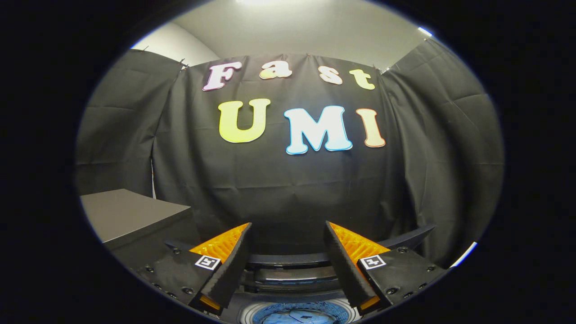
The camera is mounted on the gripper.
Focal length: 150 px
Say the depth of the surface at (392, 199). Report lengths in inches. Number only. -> 29.6
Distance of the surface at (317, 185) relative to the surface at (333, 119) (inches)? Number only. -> 16.5
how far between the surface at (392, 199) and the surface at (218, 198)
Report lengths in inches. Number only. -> 40.7
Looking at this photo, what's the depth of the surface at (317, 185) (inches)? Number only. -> 28.7
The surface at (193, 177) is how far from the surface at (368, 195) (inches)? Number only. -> 39.7
